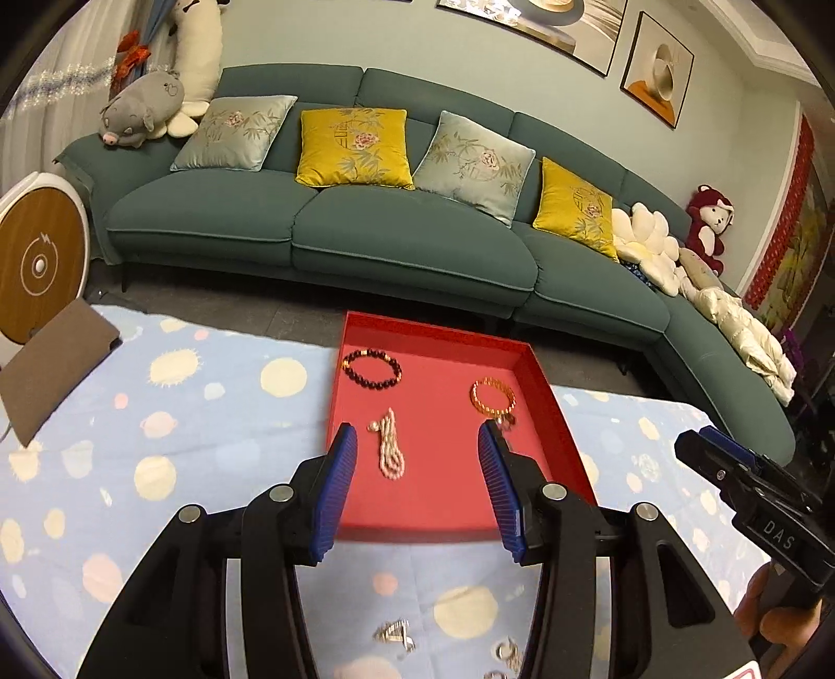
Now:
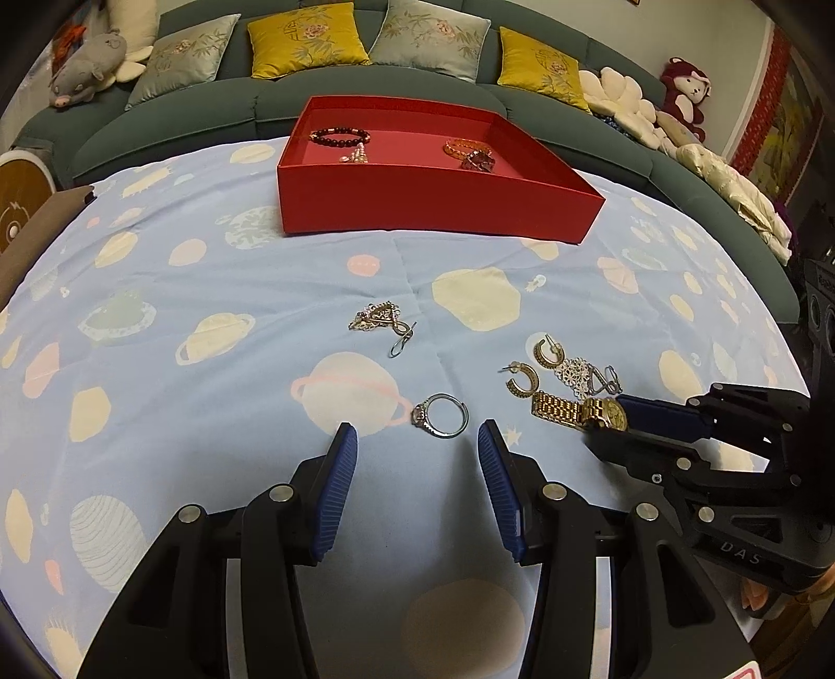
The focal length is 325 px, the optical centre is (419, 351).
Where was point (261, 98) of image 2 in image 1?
[300, 218]
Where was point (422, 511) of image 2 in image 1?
out of view
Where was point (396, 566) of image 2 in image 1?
out of view
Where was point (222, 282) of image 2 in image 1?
hidden
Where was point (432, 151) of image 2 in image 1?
[458, 401]
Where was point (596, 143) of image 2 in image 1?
[618, 304]
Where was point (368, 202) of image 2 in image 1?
[393, 535]
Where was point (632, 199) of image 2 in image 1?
[640, 421]
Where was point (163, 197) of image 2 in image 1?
[195, 413]
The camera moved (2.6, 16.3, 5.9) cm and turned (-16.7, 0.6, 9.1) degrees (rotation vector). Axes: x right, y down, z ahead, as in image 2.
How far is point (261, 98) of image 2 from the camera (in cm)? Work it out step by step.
Match in image 1: (300, 218)
Lens distortion: too large to triangulate
Estimated depth ≈ 57.6 cm
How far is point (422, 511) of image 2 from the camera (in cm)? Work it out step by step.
Match in image 1: out of view, so can't triangulate
Estimated depth ≈ 11.2 cm
